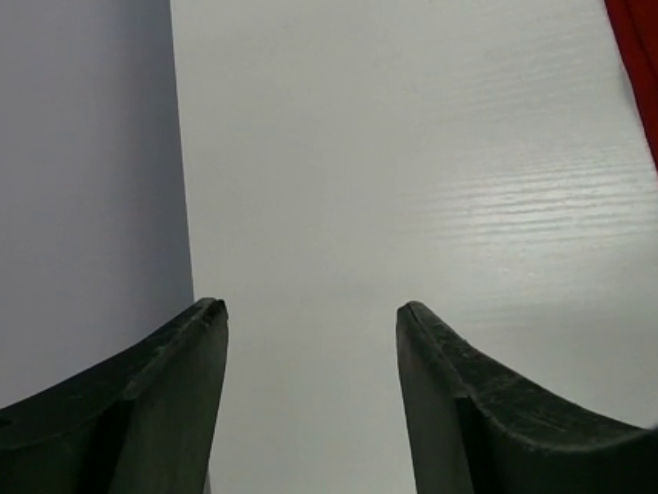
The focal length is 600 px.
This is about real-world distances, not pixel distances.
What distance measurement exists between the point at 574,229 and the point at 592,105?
2.25 inches

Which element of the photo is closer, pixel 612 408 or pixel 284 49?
pixel 612 408

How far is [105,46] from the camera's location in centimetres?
40.2

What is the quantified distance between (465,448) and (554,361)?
23.1 cm

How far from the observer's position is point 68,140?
16.48 inches

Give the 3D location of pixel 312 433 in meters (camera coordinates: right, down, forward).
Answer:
(-0.009, 0.104, 0.336)

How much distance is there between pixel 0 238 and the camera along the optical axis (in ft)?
1.491

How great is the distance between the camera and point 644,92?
261mm

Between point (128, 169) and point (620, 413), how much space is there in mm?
317

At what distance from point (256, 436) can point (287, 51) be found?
22.4cm

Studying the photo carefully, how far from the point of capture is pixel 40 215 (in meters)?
0.433

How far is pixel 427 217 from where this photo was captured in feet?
1.006

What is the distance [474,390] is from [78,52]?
0.411m

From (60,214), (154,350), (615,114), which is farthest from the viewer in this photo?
(60,214)

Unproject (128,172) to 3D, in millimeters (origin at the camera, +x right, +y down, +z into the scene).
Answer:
(-132, -49, 394)

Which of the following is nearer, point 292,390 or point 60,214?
point 292,390

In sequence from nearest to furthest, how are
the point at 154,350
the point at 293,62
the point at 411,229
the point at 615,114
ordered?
the point at 154,350 < the point at 615,114 < the point at 411,229 < the point at 293,62

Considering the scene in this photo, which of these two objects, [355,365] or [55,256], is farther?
[55,256]

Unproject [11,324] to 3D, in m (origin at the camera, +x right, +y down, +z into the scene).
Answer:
(-0.240, 0.059, 0.452)

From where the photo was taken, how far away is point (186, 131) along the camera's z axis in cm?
37.1

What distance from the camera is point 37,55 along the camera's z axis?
0.432 m

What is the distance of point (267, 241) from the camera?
0.347 m

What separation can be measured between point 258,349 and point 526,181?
17.6 centimetres
